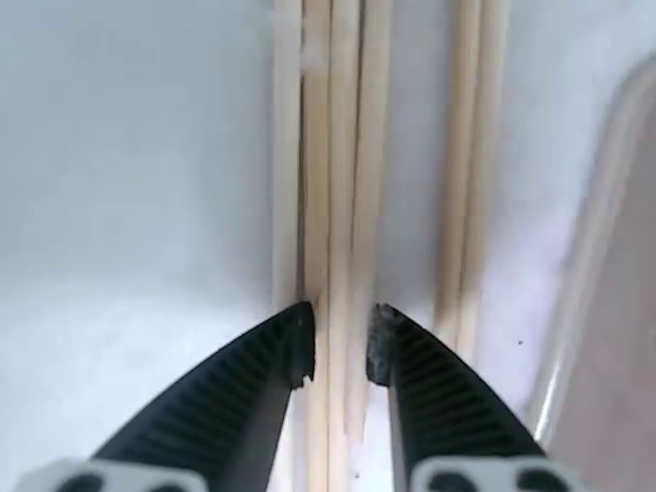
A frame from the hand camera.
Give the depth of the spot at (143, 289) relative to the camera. Approx. 0.149m.
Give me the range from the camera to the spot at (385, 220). Approx. 0.146m.
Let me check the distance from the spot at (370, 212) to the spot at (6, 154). Approx. 0.091m.
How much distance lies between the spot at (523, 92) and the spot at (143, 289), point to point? Approx. 0.118m.
